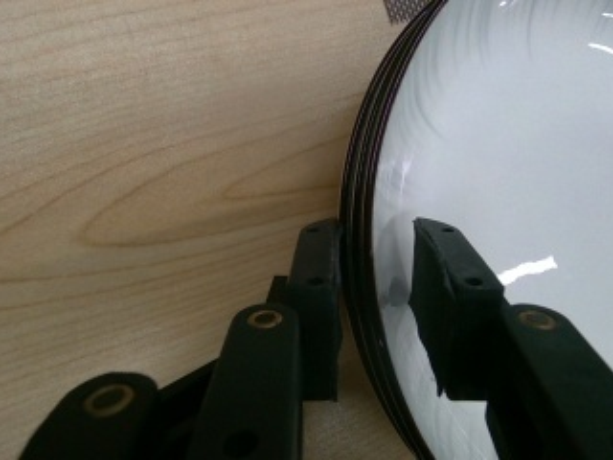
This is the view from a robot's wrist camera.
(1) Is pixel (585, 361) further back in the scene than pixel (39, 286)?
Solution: No
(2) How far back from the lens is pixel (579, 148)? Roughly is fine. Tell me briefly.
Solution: Pixel (579, 148) sits about 13 cm away.
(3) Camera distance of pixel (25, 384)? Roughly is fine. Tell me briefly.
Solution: Its depth is about 11 cm.
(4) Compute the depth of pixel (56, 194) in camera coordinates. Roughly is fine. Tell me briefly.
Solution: The camera is 11 cm from pixel (56, 194).
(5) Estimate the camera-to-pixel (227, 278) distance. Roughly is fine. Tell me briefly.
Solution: Pixel (227, 278) sits about 12 cm away.
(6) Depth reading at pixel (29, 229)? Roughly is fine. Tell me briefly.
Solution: It's about 11 cm away.
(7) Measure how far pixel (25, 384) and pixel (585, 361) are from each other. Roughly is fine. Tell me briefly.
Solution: Straight line: 13 cm.
